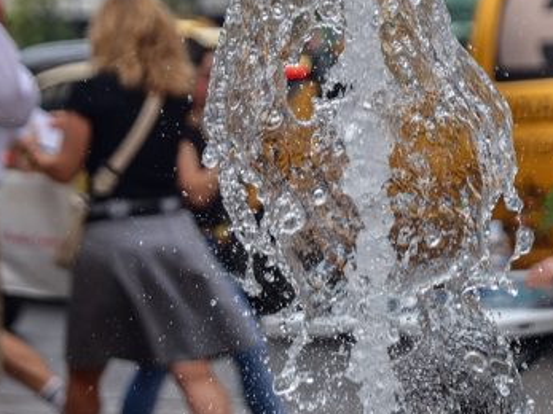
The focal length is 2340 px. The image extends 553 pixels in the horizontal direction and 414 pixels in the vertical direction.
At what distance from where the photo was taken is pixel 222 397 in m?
7.09

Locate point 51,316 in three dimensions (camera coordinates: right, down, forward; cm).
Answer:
(-138, 67, 1435)

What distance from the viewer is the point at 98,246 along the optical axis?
7.13m

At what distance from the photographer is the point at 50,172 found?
7.29m

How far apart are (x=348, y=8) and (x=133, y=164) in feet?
7.46

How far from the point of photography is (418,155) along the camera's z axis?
5745mm

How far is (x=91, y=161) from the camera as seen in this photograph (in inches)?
282

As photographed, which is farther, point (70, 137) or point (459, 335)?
point (70, 137)

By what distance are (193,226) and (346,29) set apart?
248cm

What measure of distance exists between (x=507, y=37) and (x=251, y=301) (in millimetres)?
4479

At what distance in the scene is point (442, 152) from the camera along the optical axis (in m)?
5.71

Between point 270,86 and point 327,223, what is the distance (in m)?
0.35

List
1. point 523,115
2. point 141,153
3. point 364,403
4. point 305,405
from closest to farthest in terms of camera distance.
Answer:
point 364,403 → point 141,153 → point 305,405 → point 523,115

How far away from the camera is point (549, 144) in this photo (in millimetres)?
10817

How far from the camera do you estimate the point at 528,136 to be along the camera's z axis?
36.6 feet

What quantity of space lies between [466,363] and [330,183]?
54 cm

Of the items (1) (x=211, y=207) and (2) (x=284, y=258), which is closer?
(2) (x=284, y=258)

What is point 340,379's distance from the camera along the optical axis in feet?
25.1

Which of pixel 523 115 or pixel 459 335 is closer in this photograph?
pixel 459 335

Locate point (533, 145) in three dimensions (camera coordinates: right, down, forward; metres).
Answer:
(1.22, -0.29, 11.08)

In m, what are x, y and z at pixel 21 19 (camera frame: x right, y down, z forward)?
(-8.32, -6.11, 76.31)

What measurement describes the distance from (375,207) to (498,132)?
94 cm

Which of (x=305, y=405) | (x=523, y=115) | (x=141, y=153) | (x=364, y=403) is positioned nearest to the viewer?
(x=364, y=403)
